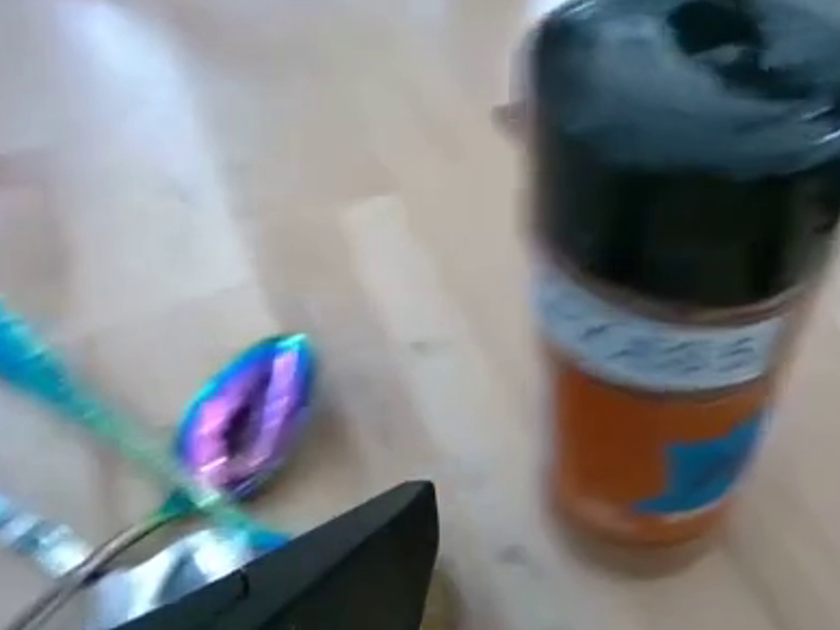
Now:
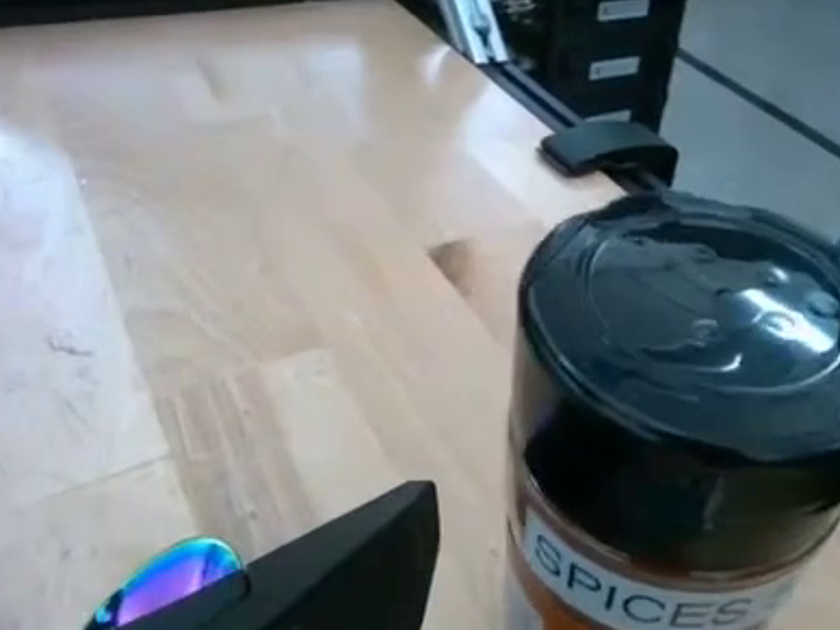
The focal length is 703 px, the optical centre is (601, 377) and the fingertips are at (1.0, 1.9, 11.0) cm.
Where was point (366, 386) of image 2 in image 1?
[428, 227]
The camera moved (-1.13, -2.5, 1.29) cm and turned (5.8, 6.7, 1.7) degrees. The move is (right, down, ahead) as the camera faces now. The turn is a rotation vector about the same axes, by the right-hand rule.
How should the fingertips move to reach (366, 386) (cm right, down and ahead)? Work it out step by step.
In image 1: (428, 227)
Lens distortion: small
Without the rotation = (428, 227) rotated by (-5.8, -6.7, -1.7) degrees = (338, 303)
Disparity in y = 303 − 386 = -83 px
Pixels from centre = 303 − 377 = -74 px
Depth = (focal length × move down − pixels from centre × move ahead) / disparity = (703 × (-2.5) − (-74) × 1.29) / (-83) = (-1757.5 − (-95.46)) / (-83) = -1662.04 / (-83) = 20.0 cm
Right of the camera = (x − centre x) × depth / focal length = (366 − 601) × 20.0 / 703 = -6.7 cm
Down from the camera = (y − centre y) × depth / focal length = (386 − 377) × 20.0 / 703 = 0.3 cm
Offset = (right, down, depth) − fingertips = (-6.7, 0.3, 20.0) − (1.0, 1.9, 11.0) = (-7.7, -1.6, 9.0) cm
Between the fingers? no
